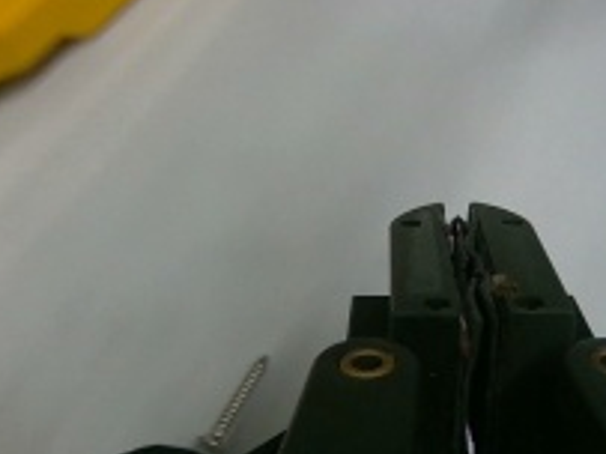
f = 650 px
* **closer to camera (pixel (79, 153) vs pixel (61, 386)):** pixel (61, 386)
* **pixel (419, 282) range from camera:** 0.09 m
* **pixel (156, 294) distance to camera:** 0.16 m
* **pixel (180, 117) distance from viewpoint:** 0.19 m
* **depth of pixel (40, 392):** 0.15 m
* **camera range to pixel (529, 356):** 0.07 m
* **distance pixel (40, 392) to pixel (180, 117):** 0.08 m
